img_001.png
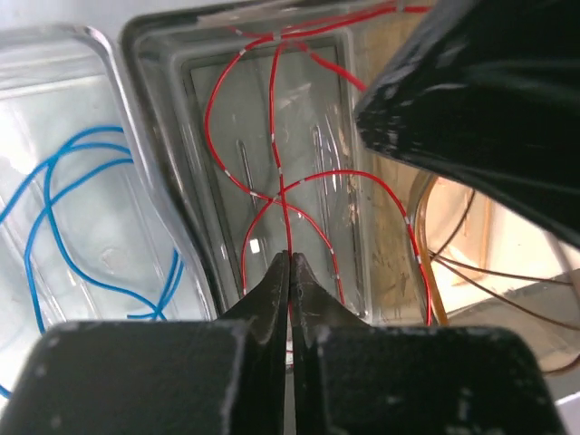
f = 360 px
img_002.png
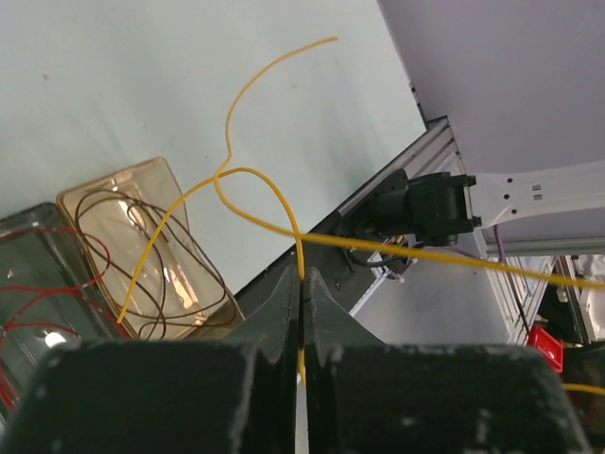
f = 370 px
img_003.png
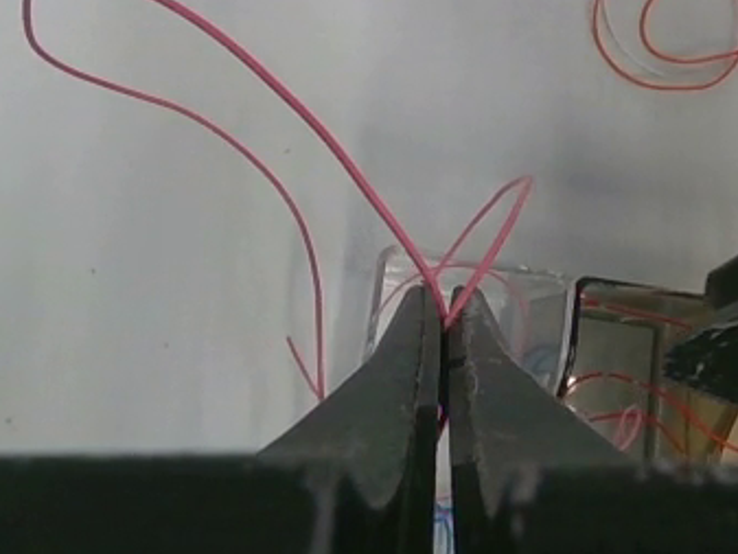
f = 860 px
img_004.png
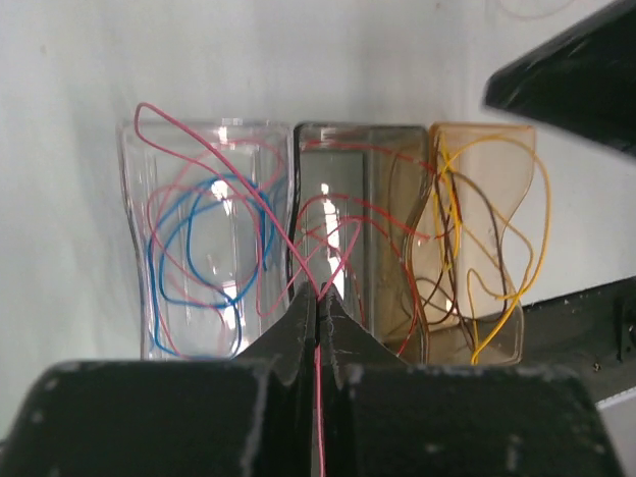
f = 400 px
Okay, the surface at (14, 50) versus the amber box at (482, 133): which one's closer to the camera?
The surface at (14, 50).
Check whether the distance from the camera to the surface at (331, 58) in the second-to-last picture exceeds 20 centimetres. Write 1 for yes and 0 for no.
1
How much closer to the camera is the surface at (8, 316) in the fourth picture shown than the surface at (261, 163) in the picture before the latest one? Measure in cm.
16.8 centimetres.
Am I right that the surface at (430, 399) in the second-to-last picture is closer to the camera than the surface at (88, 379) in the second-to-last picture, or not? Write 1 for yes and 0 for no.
1
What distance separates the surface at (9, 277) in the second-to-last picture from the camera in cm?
Approx. 37.4 centimetres.
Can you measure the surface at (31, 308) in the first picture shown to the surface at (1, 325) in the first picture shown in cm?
Approx. 1.4 centimetres.
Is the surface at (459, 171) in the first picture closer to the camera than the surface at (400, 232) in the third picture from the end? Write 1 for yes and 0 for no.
1
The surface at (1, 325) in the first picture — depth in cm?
Approx. 14.7 centimetres.
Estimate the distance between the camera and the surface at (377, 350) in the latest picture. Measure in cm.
Approx. 8.4 centimetres.
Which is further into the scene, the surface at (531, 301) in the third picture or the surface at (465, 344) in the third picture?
The surface at (531, 301) in the third picture.
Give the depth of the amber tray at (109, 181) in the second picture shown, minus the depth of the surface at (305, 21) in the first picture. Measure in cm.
17.5 centimetres.
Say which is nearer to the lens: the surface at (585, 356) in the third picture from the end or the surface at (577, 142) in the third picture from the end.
The surface at (577, 142) in the third picture from the end.
